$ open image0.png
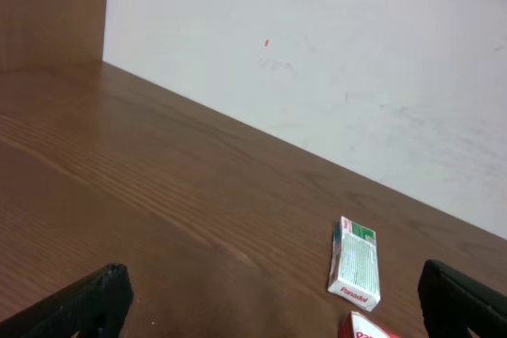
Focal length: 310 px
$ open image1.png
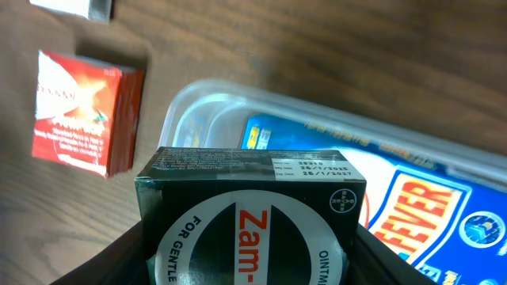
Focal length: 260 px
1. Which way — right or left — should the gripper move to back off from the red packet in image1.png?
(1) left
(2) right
2
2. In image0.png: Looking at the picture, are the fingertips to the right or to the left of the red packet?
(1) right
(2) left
2
